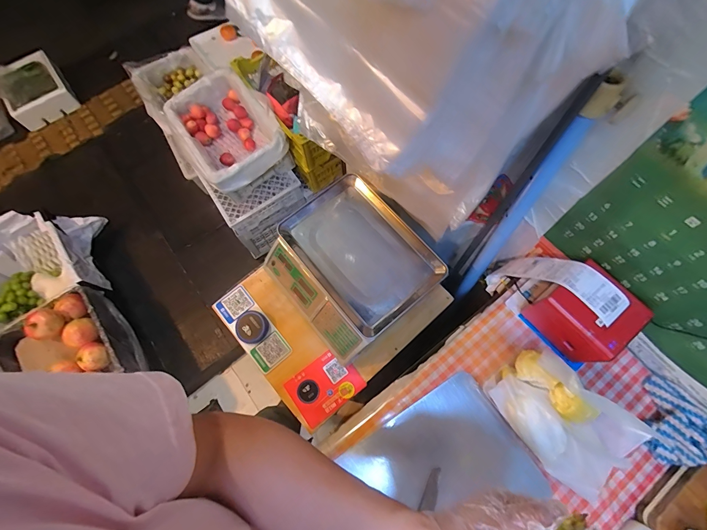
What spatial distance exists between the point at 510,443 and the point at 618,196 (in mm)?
424

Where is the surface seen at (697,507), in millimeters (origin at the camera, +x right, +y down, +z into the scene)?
(515, 364, 497)

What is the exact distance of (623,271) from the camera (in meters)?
0.53

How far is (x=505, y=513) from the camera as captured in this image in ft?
0.95

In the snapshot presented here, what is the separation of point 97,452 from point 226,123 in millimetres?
1169

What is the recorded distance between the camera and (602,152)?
0.46 m

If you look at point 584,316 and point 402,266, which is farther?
point 402,266

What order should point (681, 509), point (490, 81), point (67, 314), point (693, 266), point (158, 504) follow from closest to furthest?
point (158, 504)
point (490, 81)
point (693, 266)
point (681, 509)
point (67, 314)

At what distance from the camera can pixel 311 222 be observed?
770 mm

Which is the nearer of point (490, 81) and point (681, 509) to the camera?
point (490, 81)

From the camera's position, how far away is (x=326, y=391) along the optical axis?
2.535 feet

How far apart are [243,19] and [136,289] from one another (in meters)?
1.62

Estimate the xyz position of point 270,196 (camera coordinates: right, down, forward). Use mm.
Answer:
(-308, -255, 1228)

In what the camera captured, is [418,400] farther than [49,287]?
No

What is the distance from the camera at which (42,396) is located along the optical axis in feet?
0.70

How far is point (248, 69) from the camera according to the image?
1.23 metres

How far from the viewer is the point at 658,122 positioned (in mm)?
386

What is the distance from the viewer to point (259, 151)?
1047mm

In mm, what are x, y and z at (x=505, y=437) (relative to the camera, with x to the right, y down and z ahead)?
(259, 295, 567)

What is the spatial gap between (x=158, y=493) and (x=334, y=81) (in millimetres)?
406

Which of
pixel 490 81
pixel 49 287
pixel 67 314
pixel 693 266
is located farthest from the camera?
pixel 49 287

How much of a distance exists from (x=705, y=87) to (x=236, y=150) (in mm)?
1204

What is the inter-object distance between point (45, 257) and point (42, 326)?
0.53 metres
